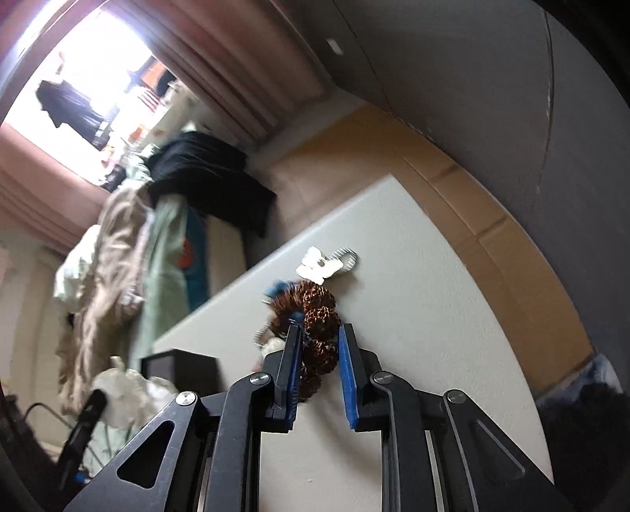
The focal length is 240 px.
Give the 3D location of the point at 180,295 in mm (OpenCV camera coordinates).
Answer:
(-310, 55, 480)

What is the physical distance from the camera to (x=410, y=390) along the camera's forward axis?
0.231 feet

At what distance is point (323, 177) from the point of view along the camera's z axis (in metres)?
0.96

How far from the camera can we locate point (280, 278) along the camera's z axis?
0.24 metres

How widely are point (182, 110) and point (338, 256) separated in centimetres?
160.8

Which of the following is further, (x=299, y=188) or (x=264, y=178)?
(x=264, y=178)

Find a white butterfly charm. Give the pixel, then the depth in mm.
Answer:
(317,265), 221 mm

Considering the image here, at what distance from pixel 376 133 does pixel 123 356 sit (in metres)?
1.17

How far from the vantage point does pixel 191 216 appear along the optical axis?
690 mm

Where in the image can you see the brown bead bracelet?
(319,326)

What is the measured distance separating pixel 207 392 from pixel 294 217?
812 mm

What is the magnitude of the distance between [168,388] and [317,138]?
123.0 cm

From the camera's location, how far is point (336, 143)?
3.323 feet

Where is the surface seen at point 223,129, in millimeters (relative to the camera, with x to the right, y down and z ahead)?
(-602, -890, 1253)

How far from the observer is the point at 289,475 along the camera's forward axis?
15.3 centimetres

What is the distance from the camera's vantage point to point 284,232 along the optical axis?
3.114ft

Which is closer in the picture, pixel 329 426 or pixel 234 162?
pixel 329 426

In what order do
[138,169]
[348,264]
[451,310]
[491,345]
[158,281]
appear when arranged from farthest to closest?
[138,169] → [158,281] → [348,264] → [451,310] → [491,345]

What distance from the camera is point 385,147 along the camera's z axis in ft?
2.78
